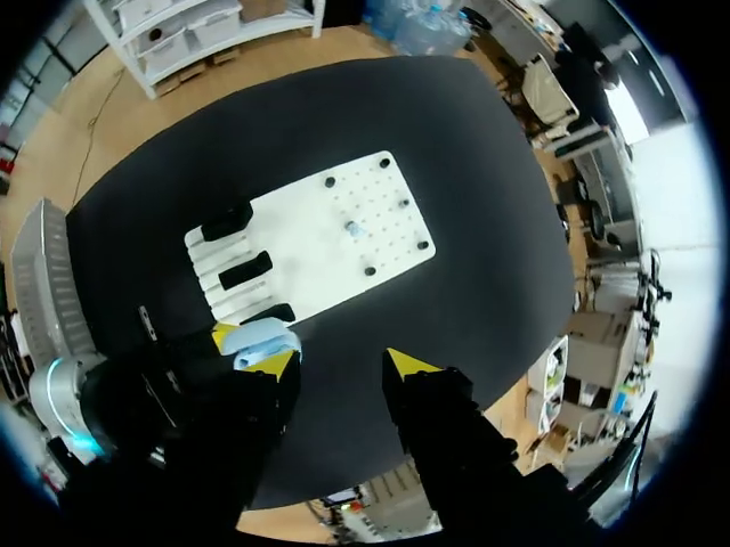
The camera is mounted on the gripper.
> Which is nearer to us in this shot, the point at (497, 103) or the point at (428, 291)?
The point at (428, 291).
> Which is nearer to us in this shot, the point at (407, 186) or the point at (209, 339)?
The point at (209, 339).
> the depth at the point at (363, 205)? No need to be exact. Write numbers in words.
Two hundred ninety-five millimetres.
